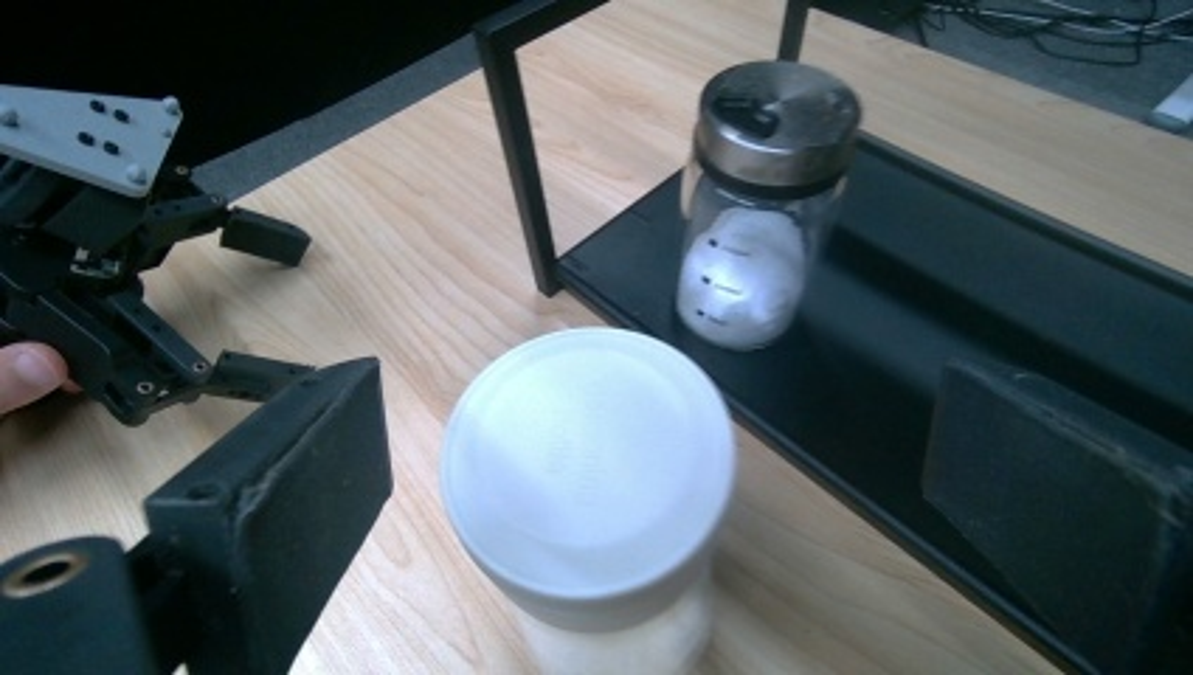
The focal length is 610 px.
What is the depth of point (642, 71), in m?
0.436
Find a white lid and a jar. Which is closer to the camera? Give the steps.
White lid: at (589, 457), depth ~ 11.1 cm
Jar: at (780, 111), depth ~ 19.8 cm
Comparison: 11.1 < 19.8
Closer to the camera: white lid
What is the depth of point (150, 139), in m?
0.229
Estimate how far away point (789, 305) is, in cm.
25.6
